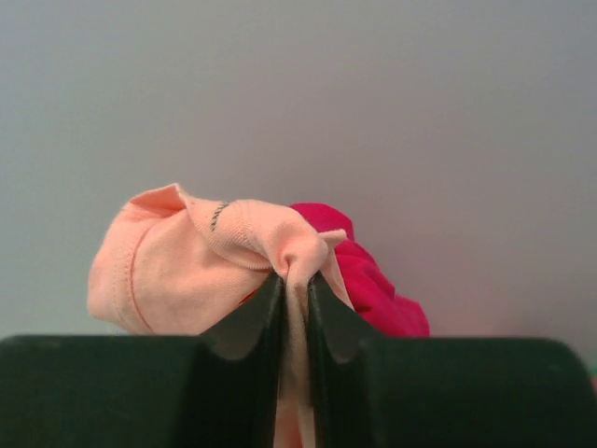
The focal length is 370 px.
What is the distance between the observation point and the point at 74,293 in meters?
0.42

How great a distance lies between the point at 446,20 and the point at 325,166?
116 mm

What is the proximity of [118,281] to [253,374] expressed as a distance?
0.11 meters

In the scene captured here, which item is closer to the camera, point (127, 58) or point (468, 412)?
point (468, 412)

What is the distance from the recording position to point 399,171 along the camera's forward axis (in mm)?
263

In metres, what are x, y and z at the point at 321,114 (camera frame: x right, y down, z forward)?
(0.015, -0.076, 0.244)

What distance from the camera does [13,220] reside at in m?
0.36

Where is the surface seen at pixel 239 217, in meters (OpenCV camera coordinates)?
(-0.023, -0.004, 0.139)

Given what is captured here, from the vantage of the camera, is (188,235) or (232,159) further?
(232,159)

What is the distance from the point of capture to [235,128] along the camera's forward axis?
259 millimetres

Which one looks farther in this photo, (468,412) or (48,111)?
(48,111)

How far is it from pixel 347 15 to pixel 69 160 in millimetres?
244

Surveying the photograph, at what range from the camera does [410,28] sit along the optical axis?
20.5 cm

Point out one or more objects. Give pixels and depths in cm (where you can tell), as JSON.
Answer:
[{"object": "cloth", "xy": [187, 262], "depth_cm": 15.0}, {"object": "magenta shirt", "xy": [368, 281]}]

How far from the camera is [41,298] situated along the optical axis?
440mm

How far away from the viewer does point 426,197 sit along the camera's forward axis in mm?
274

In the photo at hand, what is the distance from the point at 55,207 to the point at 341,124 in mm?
274

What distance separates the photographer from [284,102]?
24.2 centimetres
